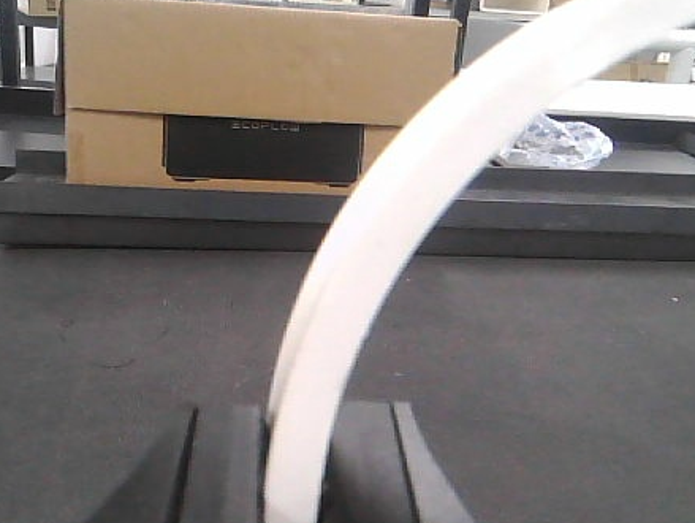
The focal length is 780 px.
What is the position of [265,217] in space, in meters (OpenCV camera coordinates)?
(-0.096, -0.051, 0.915)

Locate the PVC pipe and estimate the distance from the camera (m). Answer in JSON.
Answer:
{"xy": [353, 282], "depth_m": 0.091}

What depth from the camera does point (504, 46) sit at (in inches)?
3.68

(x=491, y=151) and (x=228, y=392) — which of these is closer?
(x=491, y=151)

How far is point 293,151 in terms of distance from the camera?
3.022 ft

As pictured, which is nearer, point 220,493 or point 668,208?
point 220,493

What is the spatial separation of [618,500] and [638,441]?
8.7 cm

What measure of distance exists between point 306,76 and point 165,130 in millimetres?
172

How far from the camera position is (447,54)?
0.917 m

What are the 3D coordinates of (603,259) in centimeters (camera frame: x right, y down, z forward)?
(32.0, -0.4, 102.8)

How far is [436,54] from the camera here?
916 millimetres

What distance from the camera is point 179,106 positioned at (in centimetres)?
87.5

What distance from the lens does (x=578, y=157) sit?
1486 millimetres

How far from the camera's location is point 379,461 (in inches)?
3.71

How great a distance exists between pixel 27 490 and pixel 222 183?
1.525ft

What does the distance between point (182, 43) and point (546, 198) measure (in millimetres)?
575

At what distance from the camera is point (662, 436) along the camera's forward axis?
0.682 meters

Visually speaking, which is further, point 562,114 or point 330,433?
point 562,114
